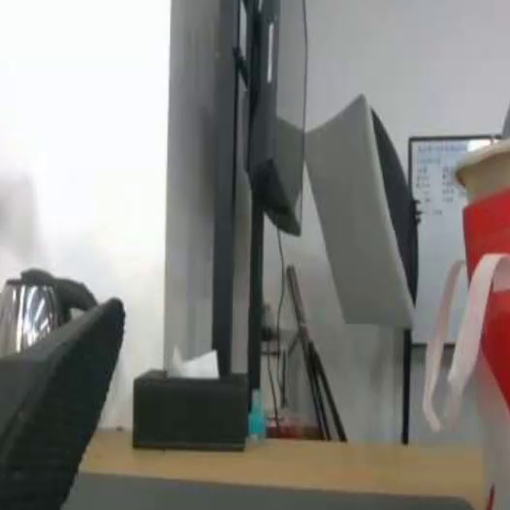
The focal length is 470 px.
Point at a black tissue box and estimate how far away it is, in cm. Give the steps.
Pixel: (180, 414)
Edge pixels: (134, 409), (247, 412)
Apparent size = sqrt((247 - 134)^2 + (412 - 409)^2) = 113 px
Real size: about 20.2 cm
Depth = focal length * real size / apparent size = 470 * 20.2 / 113 = 84.0 cm
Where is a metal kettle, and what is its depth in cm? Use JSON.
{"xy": [35, 302], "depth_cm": 85.7}
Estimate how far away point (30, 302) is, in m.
0.853
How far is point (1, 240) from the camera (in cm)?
99.0
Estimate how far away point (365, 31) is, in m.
3.209
